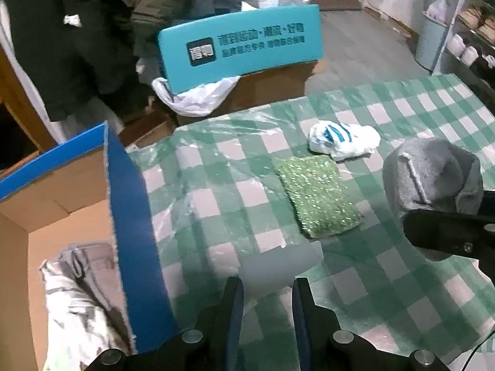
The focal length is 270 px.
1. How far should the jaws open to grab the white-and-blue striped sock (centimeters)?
4.7 centimetres
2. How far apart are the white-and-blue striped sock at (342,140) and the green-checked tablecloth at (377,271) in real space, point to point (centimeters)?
15.5 centimetres
